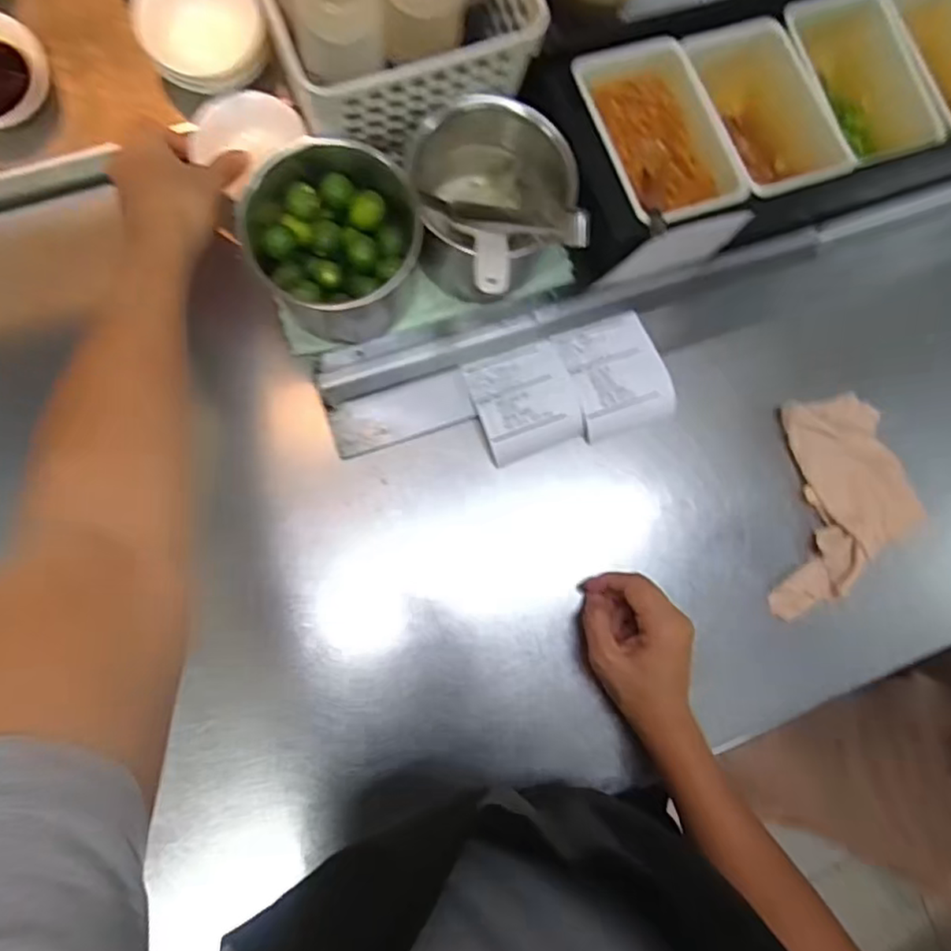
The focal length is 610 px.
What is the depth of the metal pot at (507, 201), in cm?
43.3
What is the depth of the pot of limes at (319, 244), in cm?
44.3
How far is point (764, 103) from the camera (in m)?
0.446
